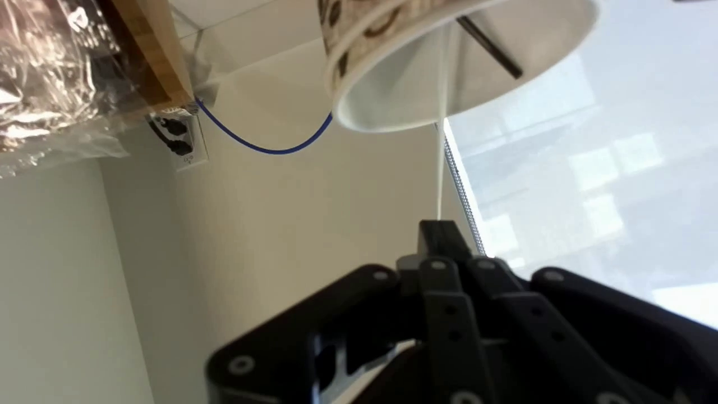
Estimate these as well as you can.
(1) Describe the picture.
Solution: A black gripper with a thin white item between its fingers is near a tilted paper cup, with crinkly clear plastic, a blue cable, a wall outlet and a bright glossy surface around it.
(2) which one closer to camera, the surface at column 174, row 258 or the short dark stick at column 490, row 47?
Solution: the short dark stick at column 490, row 47
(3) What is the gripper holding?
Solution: A thin white stick or string-like item.
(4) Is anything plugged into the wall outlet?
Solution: Yes, black plugs.
